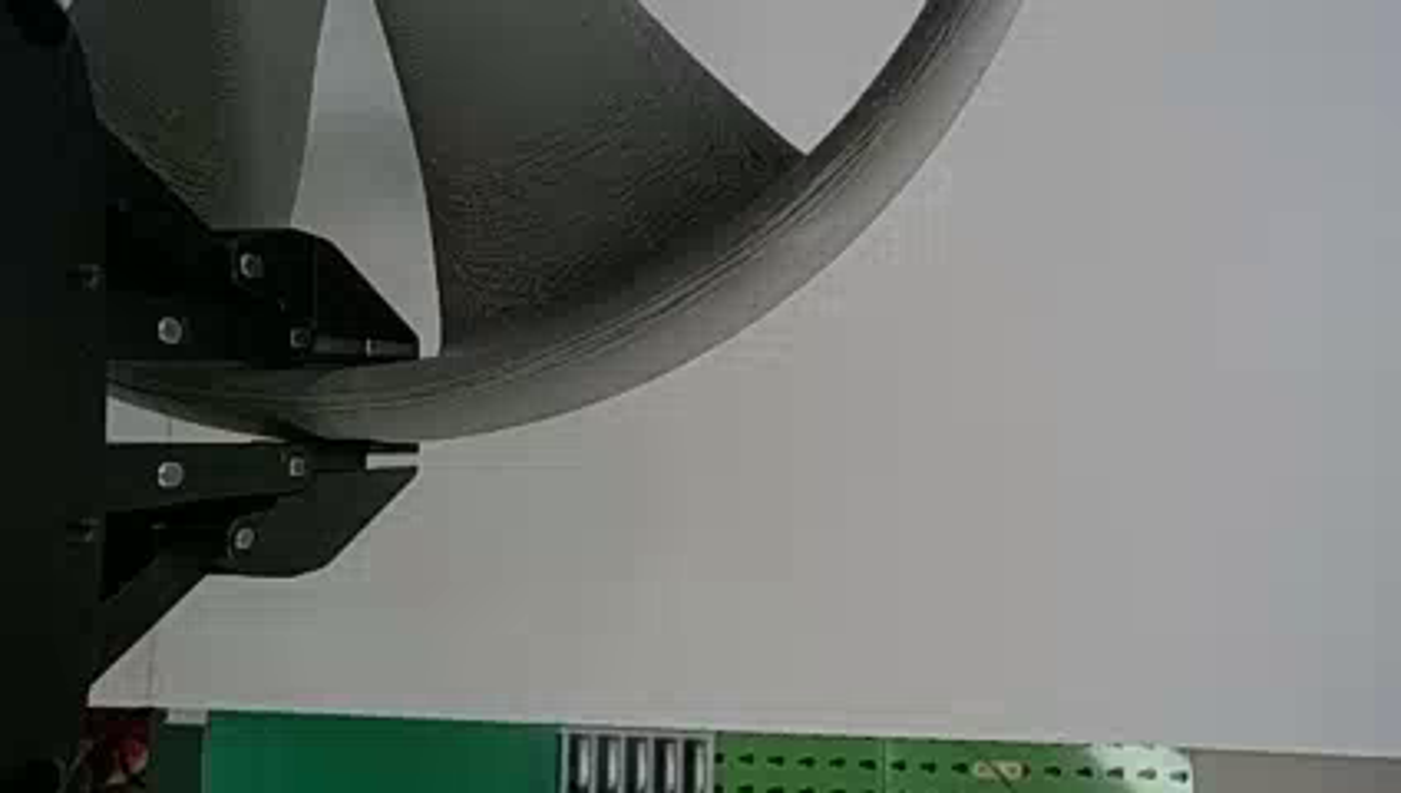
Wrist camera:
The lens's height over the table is three hundred thirty-seven millimetres.
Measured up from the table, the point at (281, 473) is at two hundred twenty-four millimetres.
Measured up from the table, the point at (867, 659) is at zero millimetres.
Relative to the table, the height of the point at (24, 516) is two hundred sixty-nine millimetres.
